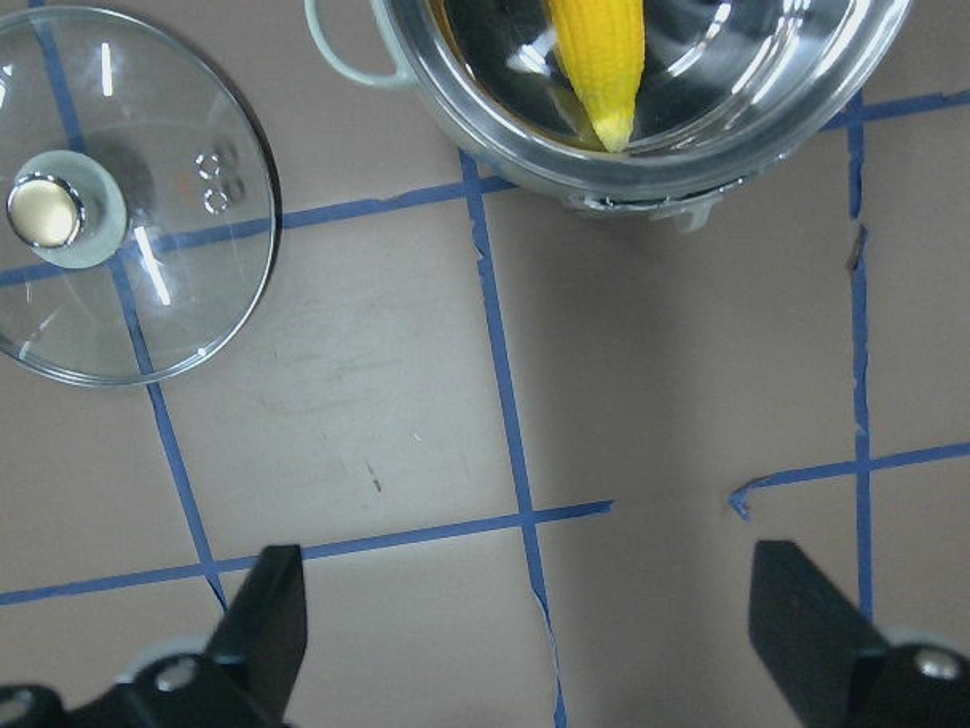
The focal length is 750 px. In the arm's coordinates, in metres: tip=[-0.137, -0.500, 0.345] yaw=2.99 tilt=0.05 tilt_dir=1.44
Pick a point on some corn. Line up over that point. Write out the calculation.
Corn: pixel (599, 32)
Going straight down, the gripper lands at: (500, 307)
Error right in the image ≈ 0.049 m
Error up in the image ≈ 0.151 m
Image right, in the arm's axes = (cos(yaw), sin(yaw)) = (cos(2.99), sin(2.99)) = (-0.989, 0.151)
Image up, in the arm's axes = (-sin(yaw), cos(yaw)) = (-0.151, -0.989)
Move = error right × image right + error up × image up = 0.049 × (-0.989, 0.151) + 0.151 × (-0.151, -0.989) = (-0.071, -0.142) m
New position = tip + move = (-0.137, -0.500) + (-0.071, -0.142) = (-0.208, -0.642) m
Distance to move = √((-0.071)² + (-0.142)²) = 0.159 m
Already lined up (within 0.02 m)? 0.159 ≥ 0.02, so no
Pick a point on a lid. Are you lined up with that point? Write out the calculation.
Lid: pixel (114, 198)
Going straight down, the gripper lands at: (500, 307)
Error right in the image ≈ -0.234 m
Error up in the image ≈ 0.076 m
Image right, in the arm's axes = (cos(yaw), sin(yaw)) = (cos(2.99), sin(2.99)) = (-0.989, 0.151)
Image up, in the arm's axes = (-sin(yaw), cos(yaw)) = (-0.151, -0.989)
Move = error right × image right + error up × image up = -0.234 × (-0.989, 0.151) + 0.076 × (-0.151, -0.989) = (0.220, -0.110) m
New position = tip + move = (-0.137, -0.500) + (0.220, -0.110) = (0.083, -0.610) m
Distance to move = √(0.220² + (-0.110)²) = 0.246 m
Lined up (within 0.02 m)? 0.246 ≥ 0.02, so no
